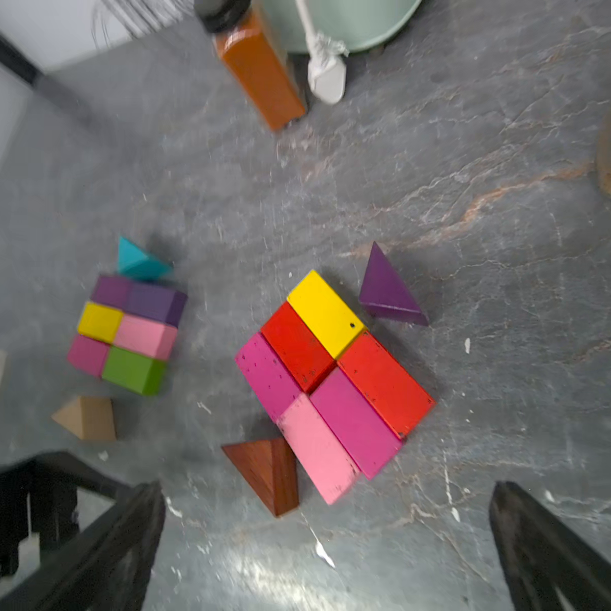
### What distance along the pointing axis separates the jaws from the pink brick seen at (329,465)? I need it in millimeters.
~86mm

